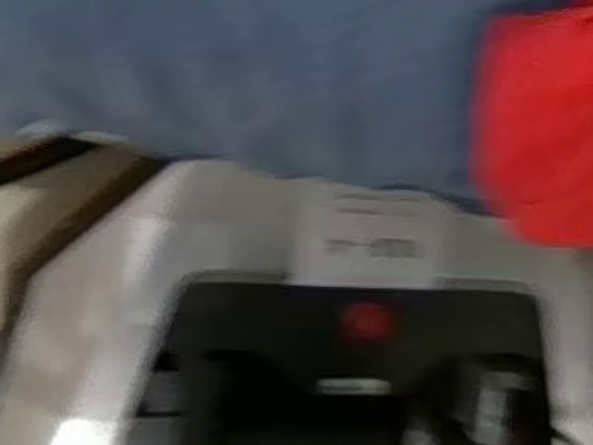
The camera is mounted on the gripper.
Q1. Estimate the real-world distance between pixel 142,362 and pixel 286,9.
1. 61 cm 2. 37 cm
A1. 2. 37 cm

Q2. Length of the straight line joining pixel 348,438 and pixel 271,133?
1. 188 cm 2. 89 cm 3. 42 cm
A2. 3. 42 cm

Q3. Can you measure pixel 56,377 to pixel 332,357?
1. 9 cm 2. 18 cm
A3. 2. 18 cm

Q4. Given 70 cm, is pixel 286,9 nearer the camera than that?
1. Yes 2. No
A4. 1. Yes

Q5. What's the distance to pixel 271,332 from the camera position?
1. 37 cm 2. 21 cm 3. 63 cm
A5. 3. 63 cm

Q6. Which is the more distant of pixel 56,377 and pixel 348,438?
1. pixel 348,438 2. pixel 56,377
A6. 1. pixel 348,438

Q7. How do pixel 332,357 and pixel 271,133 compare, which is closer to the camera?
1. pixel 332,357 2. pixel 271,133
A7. 2. pixel 271,133

